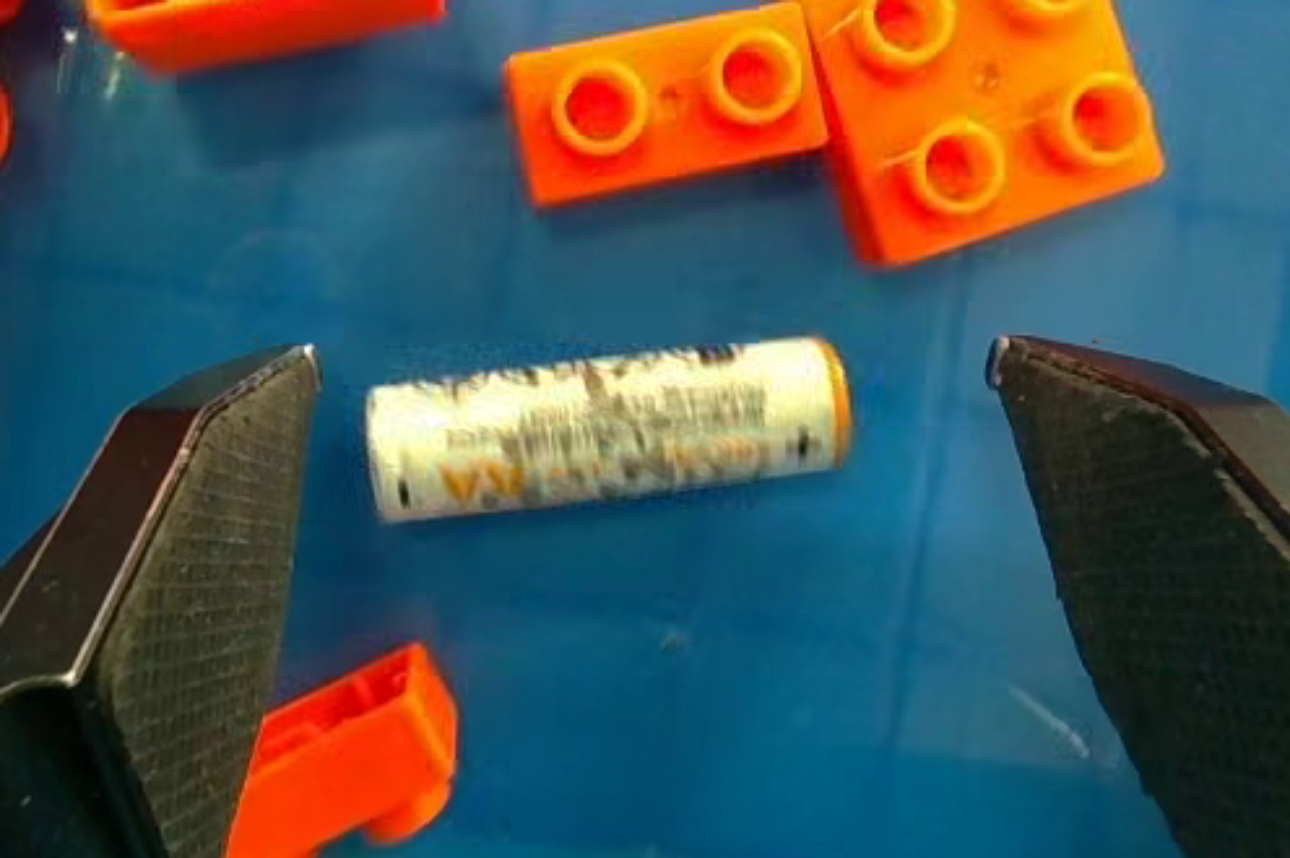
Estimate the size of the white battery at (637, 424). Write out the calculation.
Physical size ≈ 5.0 cm
Endpoints: (371, 456), (849, 399)
Size in the image = √((849 - 371)² + (456 - 399)²) = 481 px
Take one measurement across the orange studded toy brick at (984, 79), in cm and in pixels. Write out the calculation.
Physical size ≈ 3.2 cm
Endpoints: (831, 129), (1121, 35)
Size in the image = √((1121 - 831)² + (129 - 35)²) = 305 px
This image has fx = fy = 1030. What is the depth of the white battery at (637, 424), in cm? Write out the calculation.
Depth = focal length × physical size / size in the image = 1030 × 5.0 / 481 = 10.7 cm
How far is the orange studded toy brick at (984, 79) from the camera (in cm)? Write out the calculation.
Depth = focal length × physical size / size in the image = 1030 × 3.2 / 305 = 10.8 cm
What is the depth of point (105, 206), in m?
0.110
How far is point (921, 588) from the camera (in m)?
0.116
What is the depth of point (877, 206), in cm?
10.7
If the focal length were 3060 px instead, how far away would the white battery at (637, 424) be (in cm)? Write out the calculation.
Depth = focal length × physical size / size in the image = 3060 × 5.0 / 481 = 31.8 cm
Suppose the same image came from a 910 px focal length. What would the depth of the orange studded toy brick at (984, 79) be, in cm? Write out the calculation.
Depth = focal length × physical size / size in the image = 910 × 3.2 / 305 = 9.5 cm
